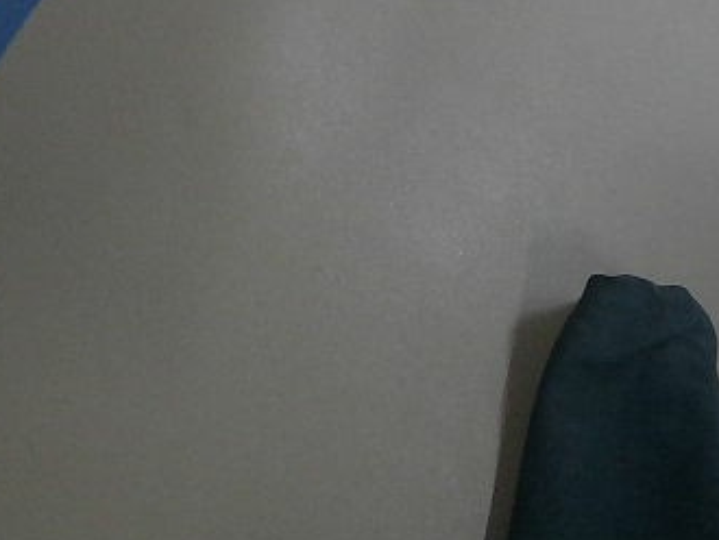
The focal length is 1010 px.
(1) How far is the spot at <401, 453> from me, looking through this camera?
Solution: 29.1 cm
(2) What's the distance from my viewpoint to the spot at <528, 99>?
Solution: 35.6 cm
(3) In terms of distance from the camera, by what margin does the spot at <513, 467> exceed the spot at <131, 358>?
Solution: 4.7 cm
